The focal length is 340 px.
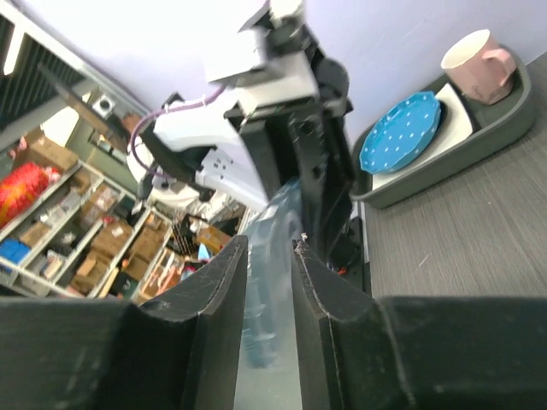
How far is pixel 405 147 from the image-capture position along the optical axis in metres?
0.635

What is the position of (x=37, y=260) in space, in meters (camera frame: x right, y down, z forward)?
(-2.373, 0.553, 3.307)

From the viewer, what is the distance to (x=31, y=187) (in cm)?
355.6

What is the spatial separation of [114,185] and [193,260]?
1.784 metres

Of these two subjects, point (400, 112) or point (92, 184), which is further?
point (92, 184)

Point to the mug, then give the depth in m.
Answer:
(479,55), 0.534 m

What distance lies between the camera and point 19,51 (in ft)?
10.221

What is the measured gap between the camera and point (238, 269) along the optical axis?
11.1cm

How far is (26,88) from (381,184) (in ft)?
13.449

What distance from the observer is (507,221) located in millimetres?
443

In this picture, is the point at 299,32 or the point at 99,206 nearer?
the point at 299,32

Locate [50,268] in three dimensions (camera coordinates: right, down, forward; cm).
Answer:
(-224.3, 64.1, 331.8)

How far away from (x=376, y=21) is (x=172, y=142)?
1.533 ft

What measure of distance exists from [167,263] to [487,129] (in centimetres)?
342.3

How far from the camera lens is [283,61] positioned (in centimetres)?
21.7

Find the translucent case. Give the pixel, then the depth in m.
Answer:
(272, 224), 0.192 m

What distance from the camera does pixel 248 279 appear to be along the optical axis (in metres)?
0.164

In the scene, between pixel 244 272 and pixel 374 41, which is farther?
pixel 374 41

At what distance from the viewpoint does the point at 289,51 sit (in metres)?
0.209

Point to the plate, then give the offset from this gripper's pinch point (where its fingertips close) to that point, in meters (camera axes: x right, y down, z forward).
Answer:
[402,132], offset (0.262, -0.164, 0.529)
